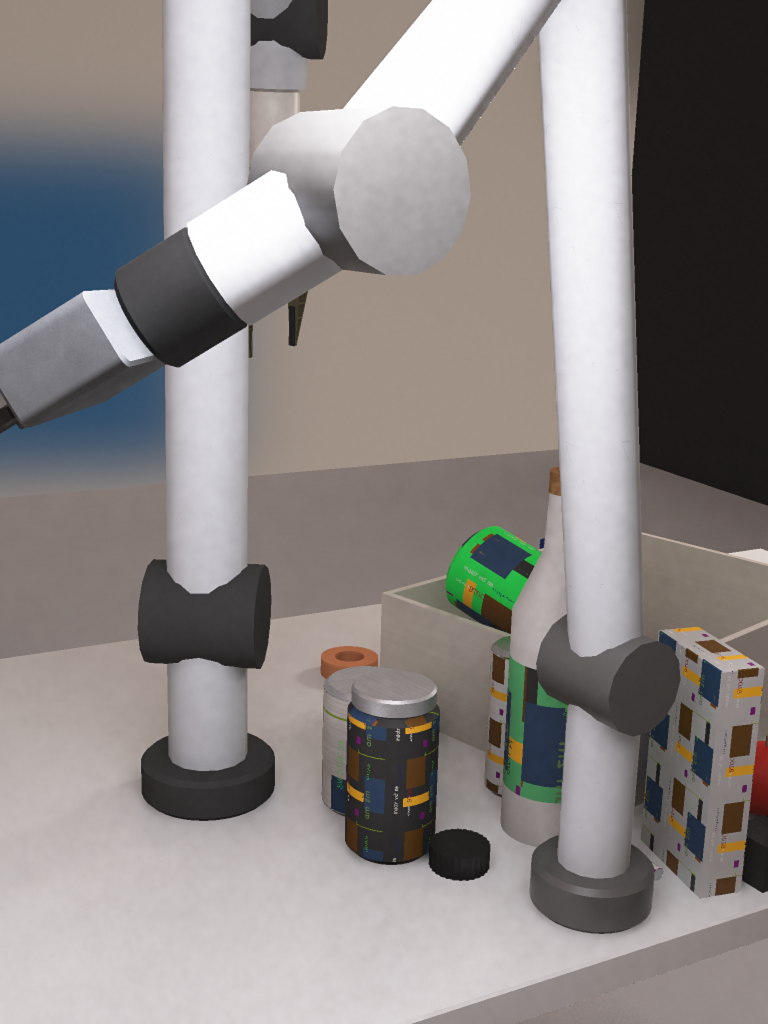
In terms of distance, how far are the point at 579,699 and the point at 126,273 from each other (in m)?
0.46

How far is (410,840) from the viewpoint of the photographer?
0.96m

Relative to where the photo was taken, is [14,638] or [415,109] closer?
[415,109]

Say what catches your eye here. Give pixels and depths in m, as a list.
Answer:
- box (704, 764): 0.915 m

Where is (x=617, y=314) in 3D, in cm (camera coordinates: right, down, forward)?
(14.5, -12.2, 77.3)

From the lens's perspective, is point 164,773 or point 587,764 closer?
point 587,764

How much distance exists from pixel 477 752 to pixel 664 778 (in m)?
0.23

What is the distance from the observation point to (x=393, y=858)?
95.9cm

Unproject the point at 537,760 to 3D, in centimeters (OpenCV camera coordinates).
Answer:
(12.1, 19.6, 98.2)

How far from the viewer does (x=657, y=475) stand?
618.7 centimetres

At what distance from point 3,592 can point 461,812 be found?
3.39 metres

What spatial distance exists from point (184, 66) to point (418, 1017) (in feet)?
2.23

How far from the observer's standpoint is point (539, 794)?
98.8cm

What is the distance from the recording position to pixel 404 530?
505.9 cm

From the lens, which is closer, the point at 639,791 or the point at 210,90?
the point at 210,90

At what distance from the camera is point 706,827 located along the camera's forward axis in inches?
36.11

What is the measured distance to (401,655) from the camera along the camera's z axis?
1.23 meters

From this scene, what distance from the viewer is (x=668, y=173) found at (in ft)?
19.93
